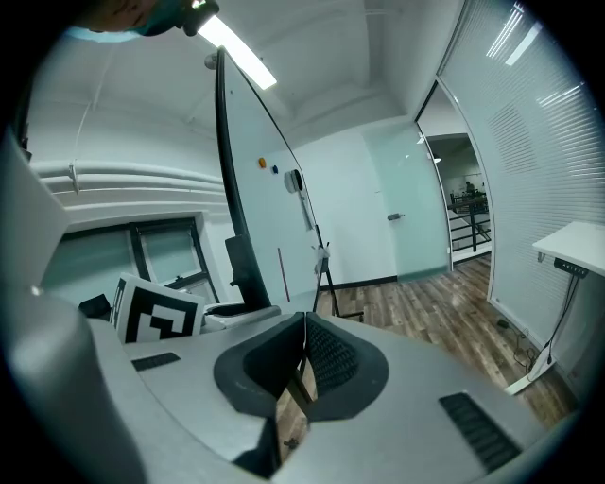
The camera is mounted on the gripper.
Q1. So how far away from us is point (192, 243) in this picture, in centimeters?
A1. Approximately 187.4 centimeters.

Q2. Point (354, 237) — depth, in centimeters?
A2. Approximately 213.8 centimeters.

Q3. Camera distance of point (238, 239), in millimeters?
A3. Approximately 192 millimeters.

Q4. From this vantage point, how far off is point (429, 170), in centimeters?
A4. Approximately 151.8 centimeters.

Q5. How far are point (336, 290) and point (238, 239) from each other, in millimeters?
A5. Approximately 2409 millimeters.

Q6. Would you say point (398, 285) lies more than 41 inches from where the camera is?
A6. Yes.

